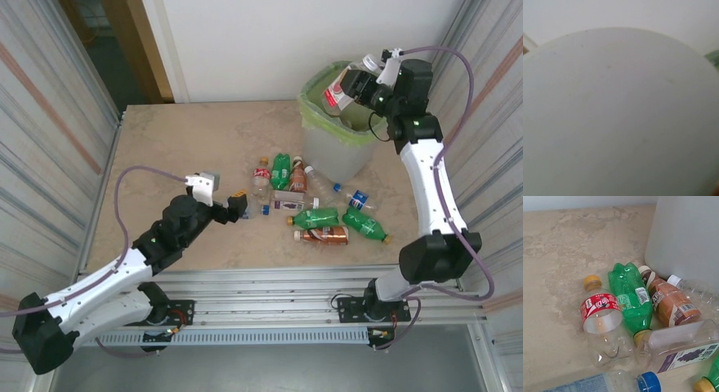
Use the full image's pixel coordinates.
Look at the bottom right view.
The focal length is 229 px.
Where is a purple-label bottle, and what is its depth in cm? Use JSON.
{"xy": [684, 344], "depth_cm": 31.0}
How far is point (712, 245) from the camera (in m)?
0.394
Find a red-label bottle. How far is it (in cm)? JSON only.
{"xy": [601, 315], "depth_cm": 32.3}
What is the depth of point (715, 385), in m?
0.311
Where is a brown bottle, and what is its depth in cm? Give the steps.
Pixel: (671, 303)
Endpoints: (653, 306), (676, 287)
Span in the image = √((676 - 653)² + (306 - 287)²) = 30 px
Physical span ≈ 5.2 cm
Depth = focal length · physical span / span in the image = 229 · 5.2 / 30 = 39.7 cm
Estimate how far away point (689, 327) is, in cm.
33.2
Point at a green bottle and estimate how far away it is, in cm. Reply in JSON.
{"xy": [629, 295], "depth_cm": 39.7}
